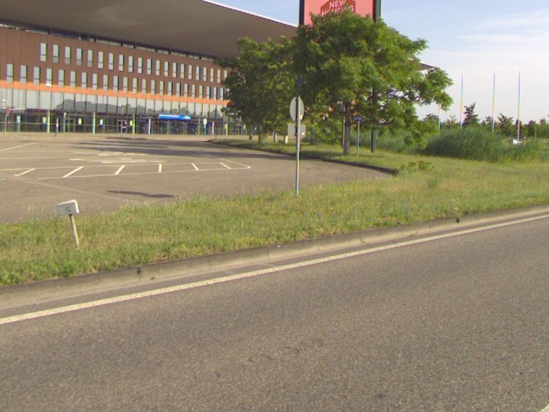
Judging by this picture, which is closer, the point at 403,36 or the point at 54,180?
the point at 54,180

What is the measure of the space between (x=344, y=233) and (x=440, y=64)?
103ft

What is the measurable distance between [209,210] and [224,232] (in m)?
3.53

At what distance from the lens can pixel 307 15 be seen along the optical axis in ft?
153

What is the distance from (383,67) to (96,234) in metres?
30.9

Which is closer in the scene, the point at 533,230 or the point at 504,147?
the point at 533,230

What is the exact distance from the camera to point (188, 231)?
352 inches

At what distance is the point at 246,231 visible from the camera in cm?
914

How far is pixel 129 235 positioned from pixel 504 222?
6.83 meters

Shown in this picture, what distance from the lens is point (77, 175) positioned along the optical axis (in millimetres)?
18895

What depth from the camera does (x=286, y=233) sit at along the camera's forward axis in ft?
27.9

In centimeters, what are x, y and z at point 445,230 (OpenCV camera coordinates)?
(277, 36, 1065)

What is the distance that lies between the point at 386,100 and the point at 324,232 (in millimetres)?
30219

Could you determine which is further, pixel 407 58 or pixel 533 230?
pixel 407 58

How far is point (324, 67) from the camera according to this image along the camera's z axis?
36.4 metres

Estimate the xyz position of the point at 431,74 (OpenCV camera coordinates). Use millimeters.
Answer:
(9692, -7915, 39140)

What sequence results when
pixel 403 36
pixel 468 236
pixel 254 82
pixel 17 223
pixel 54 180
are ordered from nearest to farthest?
pixel 17 223
pixel 468 236
pixel 54 180
pixel 403 36
pixel 254 82

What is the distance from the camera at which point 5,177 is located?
17241 mm

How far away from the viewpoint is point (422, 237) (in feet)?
32.1

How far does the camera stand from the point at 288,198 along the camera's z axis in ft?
46.0

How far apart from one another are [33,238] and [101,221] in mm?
1480

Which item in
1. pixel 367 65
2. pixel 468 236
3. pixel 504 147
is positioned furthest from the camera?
pixel 504 147

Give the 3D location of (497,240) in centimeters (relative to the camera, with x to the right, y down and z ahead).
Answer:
(329, 46, 974)
